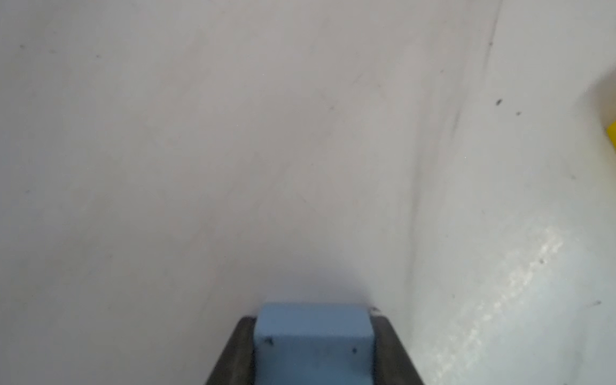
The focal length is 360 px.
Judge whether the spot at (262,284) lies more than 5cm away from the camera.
yes
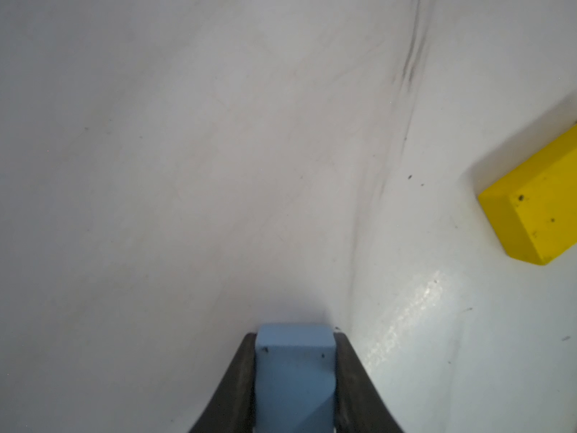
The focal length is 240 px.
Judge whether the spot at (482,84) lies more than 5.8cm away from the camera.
yes
